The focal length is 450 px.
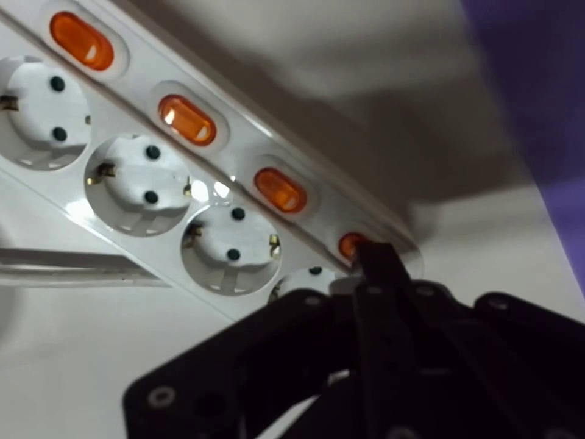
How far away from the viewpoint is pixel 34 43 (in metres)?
0.15

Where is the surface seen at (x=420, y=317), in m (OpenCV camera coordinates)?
(0.033, 0.025, 0.115)

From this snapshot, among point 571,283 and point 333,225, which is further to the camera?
point 571,283

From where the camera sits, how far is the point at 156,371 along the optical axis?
93 mm

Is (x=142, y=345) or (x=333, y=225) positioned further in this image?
(x=142, y=345)

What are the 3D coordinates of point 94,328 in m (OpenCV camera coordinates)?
(-0.102, 0.056, 0.231)

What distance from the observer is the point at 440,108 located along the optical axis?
19.3 cm

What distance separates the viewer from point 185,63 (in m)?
0.15

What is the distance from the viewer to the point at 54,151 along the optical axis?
174 millimetres

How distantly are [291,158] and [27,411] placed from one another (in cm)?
21.5

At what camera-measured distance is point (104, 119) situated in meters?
0.16

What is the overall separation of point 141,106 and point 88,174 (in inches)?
1.31

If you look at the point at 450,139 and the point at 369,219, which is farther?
the point at 450,139

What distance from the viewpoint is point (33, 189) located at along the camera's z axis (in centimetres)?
16.4

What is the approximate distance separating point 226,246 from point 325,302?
0.08 metres

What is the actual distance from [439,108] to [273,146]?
0.08 metres

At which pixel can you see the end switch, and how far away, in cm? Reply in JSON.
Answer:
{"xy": [350, 244], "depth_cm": 17.6}

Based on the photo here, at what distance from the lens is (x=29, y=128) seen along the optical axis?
0.569 ft
